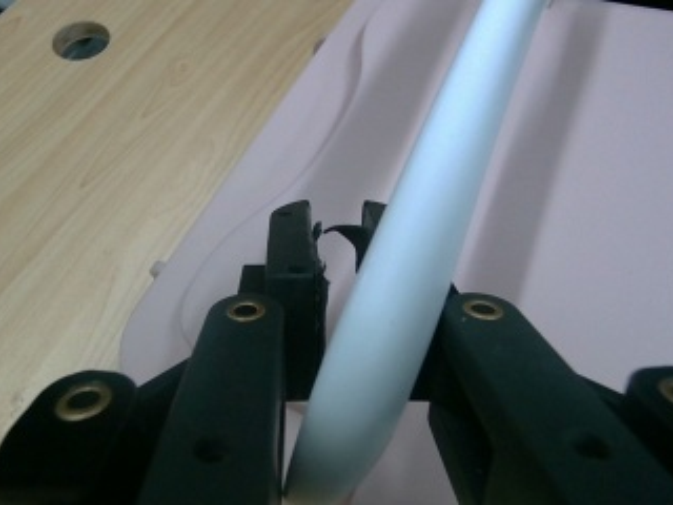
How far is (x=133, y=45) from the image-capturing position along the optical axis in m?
0.389

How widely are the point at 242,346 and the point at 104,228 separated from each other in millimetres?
284

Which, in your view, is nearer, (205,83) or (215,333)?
(215,333)

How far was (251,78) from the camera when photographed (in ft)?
1.255

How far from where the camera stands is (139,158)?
0.337m

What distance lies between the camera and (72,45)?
0.388 metres

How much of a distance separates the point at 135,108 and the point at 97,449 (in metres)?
0.363

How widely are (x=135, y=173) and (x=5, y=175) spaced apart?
9.6cm

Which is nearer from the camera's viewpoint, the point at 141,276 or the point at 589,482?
the point at 589,482

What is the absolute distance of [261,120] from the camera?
36.4cm

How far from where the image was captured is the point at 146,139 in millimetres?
346

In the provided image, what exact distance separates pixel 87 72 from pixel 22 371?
251 mm

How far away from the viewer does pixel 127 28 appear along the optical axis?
15.66 inches

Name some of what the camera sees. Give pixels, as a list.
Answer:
- handle (417, 230)
- pink lid (594, 190)

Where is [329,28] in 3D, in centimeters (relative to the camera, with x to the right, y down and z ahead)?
(-0.7, -20.5, 41.7)

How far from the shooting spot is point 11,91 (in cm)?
35.6

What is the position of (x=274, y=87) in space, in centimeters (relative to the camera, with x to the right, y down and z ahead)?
(-5.3, -13.9, 38.1)

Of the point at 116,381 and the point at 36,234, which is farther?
the point at 36,234
